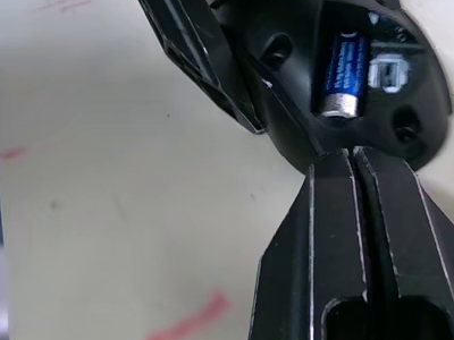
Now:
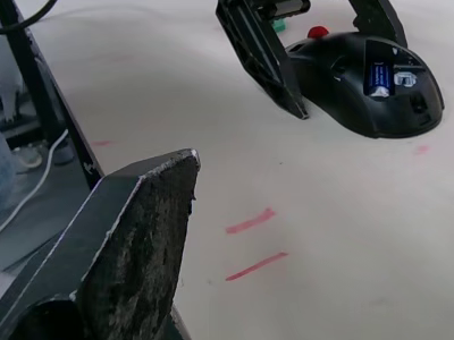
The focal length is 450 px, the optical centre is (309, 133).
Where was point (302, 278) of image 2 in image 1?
out of view
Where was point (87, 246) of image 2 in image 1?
on the gripper
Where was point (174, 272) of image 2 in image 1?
on the gripper
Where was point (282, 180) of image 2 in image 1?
[186, 249]
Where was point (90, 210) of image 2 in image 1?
on the gripper
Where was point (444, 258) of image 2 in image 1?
out of view
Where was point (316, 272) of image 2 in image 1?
out of view
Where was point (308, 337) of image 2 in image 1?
out of view
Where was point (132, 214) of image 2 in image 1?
on the gripper
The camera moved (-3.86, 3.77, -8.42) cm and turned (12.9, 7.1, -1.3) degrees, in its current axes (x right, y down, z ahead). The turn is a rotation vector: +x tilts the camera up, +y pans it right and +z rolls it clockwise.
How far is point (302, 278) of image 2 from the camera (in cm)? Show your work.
Match in image 1: out of view, so can't triangulate
Depth by eye: about 14.9 cm
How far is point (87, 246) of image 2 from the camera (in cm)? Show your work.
Match in image 1: it moves with the camera, so can't triangulate
Depth by eye: about 6.0 cm
